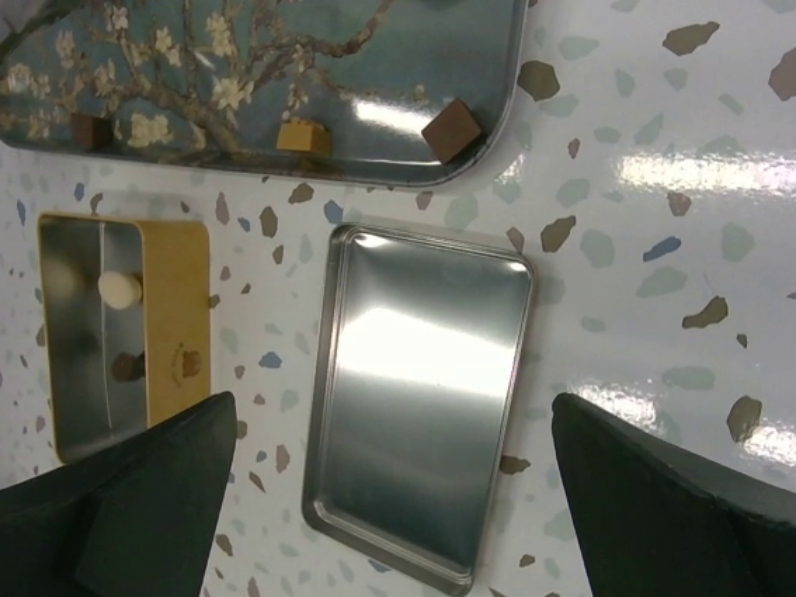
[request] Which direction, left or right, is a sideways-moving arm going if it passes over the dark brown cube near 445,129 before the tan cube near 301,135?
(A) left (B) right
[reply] A
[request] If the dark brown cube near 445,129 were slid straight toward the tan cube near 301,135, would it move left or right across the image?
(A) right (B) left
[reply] B
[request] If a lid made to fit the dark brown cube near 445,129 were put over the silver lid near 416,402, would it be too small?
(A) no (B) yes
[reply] B
